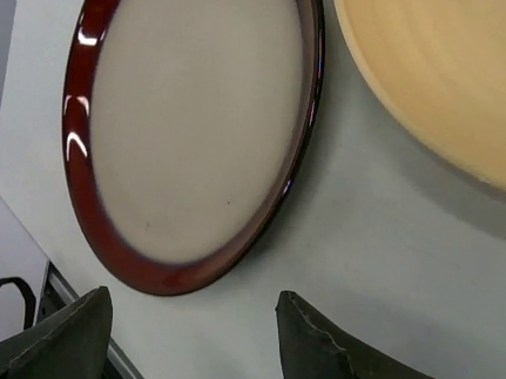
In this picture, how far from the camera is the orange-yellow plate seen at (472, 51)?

Approximately 143 millimetres

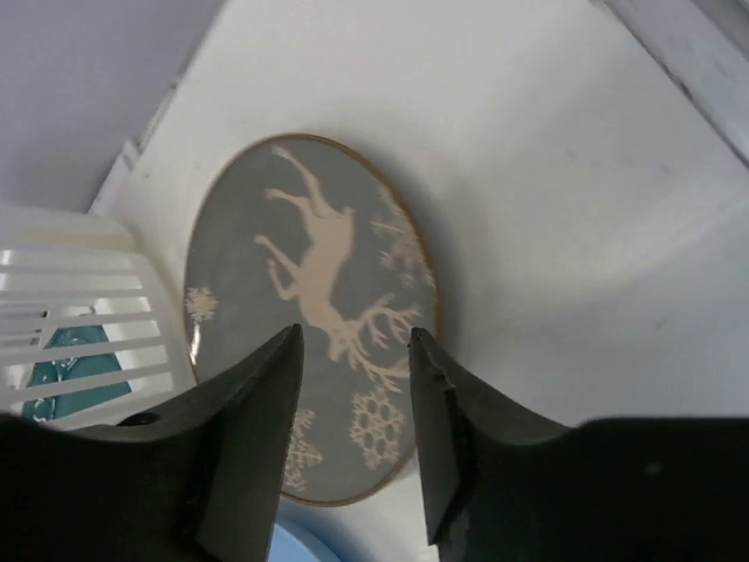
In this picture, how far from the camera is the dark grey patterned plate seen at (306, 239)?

Approximately 278 millimetres

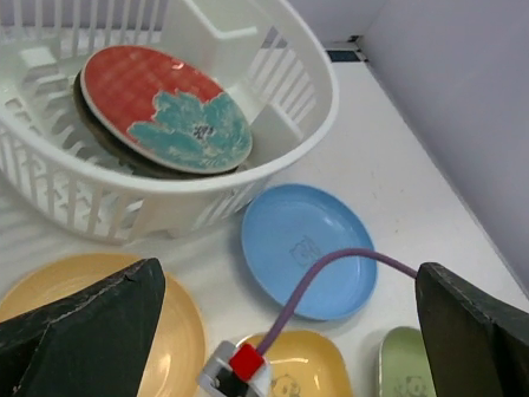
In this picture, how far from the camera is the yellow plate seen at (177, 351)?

Approximately 481 millimetres

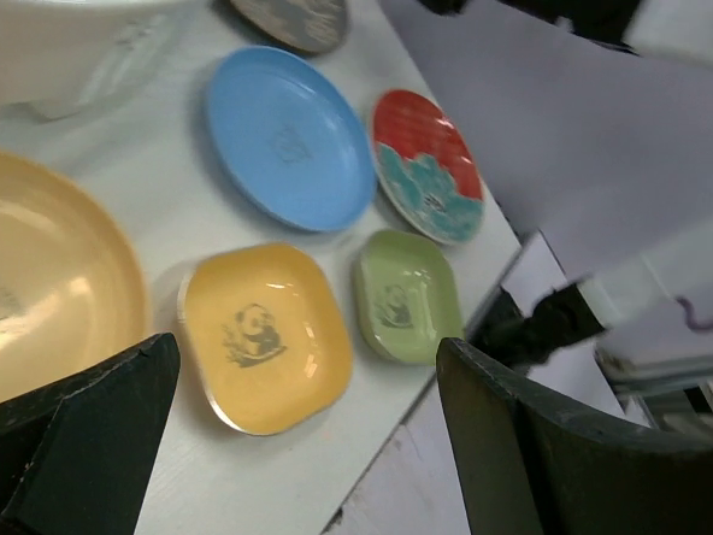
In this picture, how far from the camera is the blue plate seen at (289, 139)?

Approximately 489 millimetres

